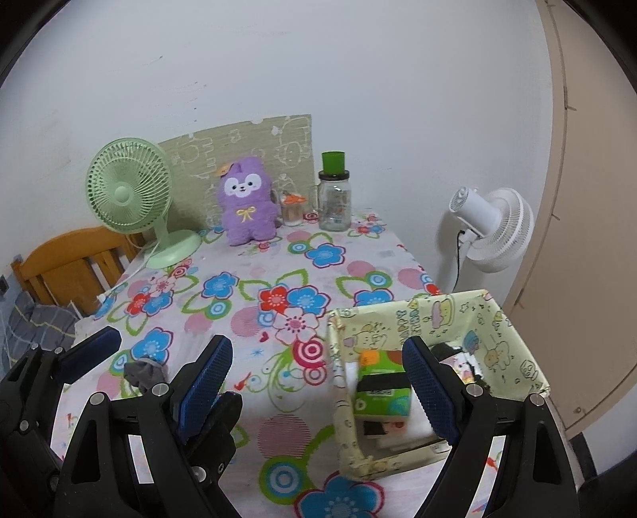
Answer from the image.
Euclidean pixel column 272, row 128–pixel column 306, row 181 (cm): 18
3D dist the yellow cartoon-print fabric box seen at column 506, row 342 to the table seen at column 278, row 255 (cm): 44
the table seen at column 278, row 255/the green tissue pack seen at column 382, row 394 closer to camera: green tissue pack
